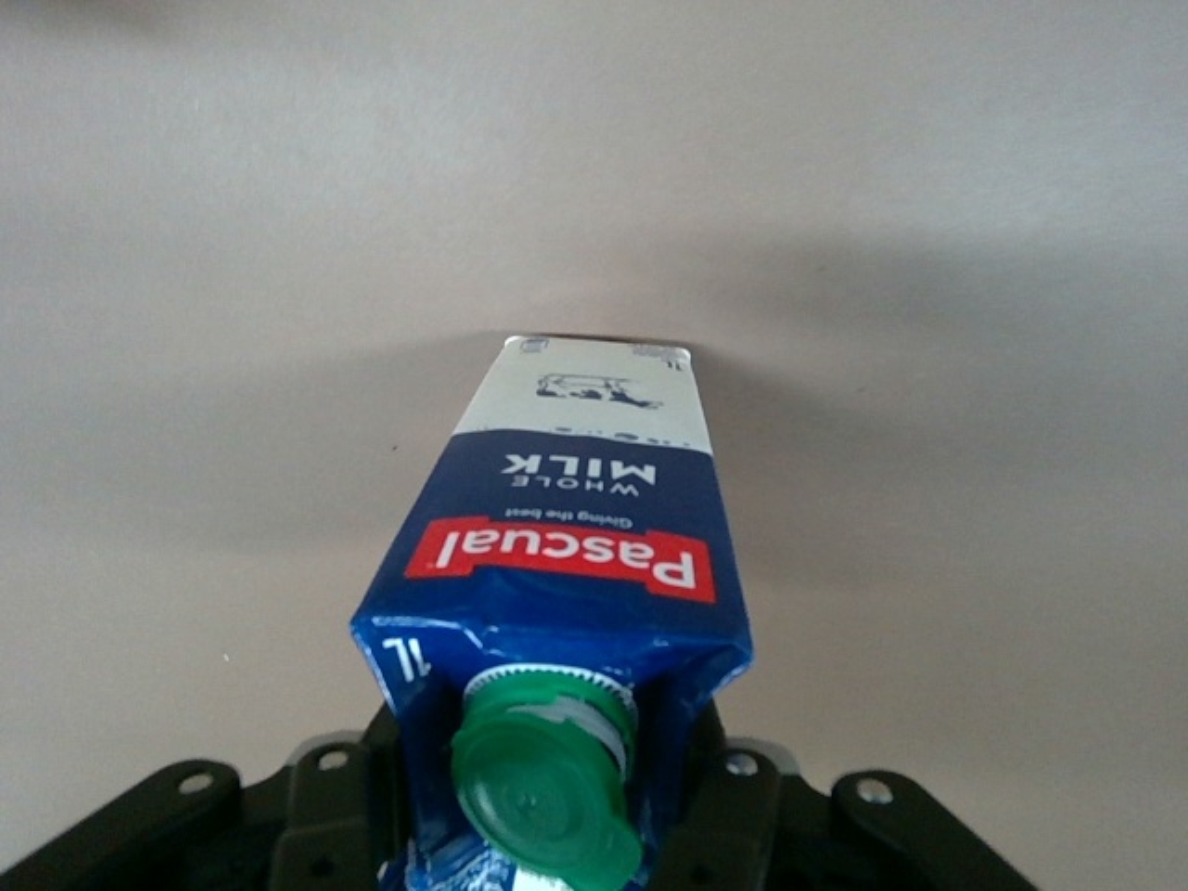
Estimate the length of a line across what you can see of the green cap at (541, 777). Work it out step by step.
Actual span ≈ 3.0 cm
Endpoints: (451, 777), (628, 777)
Span in pixels = 628 - 451 = 177 px
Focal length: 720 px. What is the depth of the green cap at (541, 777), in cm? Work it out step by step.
Depth = focal length · actual span / span in pixels = 720 · 3.0 / 177 = 12.2 cm
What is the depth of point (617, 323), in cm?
31.9
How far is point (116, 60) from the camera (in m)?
0.287
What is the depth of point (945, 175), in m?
0.296
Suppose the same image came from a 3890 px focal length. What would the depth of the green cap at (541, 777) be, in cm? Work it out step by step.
Depth = focal length · actual span / span in pixels = 3890 · 3.0 / 177 = 65.9 cm
